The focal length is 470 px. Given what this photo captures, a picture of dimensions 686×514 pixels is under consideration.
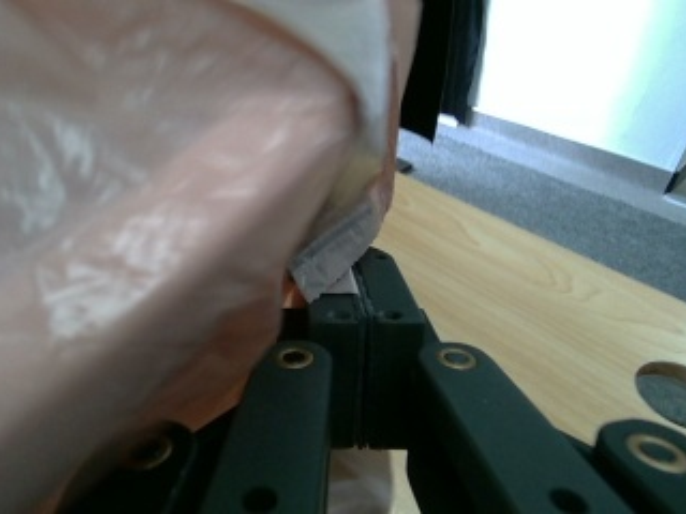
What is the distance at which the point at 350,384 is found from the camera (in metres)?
0.079

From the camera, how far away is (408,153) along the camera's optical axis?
5.903 ft

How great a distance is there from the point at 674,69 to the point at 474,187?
60.6cm

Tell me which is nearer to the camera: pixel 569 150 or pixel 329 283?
pixel 329 283

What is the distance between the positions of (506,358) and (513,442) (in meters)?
0.295

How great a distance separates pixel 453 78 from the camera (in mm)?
1834

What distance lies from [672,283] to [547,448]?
142.4 cm

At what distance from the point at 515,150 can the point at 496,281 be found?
1.516 m

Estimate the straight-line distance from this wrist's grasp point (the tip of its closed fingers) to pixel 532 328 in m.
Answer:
0.278

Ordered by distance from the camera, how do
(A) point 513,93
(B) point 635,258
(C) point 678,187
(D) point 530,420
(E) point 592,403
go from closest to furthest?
(D) point 530,420, (E) point 592,403, (B) point 635,258, (C) point 678,187, (A) point 513,93

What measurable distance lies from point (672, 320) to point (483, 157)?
1.475m

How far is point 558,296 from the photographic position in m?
0.374

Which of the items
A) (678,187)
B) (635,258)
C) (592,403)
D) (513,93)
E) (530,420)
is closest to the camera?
(530,420)

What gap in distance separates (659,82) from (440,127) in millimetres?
746

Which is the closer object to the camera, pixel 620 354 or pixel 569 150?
pixel 620 354

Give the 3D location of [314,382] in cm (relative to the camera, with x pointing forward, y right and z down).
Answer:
(6.4, -0.4, 1.7)

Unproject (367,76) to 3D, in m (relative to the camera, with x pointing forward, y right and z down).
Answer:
(0.087, 0.004, -0.034)

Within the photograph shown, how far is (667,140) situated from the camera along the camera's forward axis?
146.3 cm

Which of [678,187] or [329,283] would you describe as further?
[678,187]

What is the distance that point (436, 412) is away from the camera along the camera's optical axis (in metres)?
0.063

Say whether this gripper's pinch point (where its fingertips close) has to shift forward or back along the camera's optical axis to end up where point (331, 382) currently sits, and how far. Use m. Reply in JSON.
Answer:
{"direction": "back", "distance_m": 0.048}

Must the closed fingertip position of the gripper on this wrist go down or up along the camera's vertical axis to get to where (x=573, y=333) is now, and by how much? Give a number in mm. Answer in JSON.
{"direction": "down", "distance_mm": 48}

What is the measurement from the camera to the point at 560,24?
149.5cm

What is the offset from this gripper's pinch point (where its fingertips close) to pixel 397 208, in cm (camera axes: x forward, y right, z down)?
(35.6, 5.4, -5.4)

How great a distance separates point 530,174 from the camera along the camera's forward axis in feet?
5.395

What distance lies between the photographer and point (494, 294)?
0.377 m

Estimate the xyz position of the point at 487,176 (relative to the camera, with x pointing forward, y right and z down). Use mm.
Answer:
(1644, 493, -277)
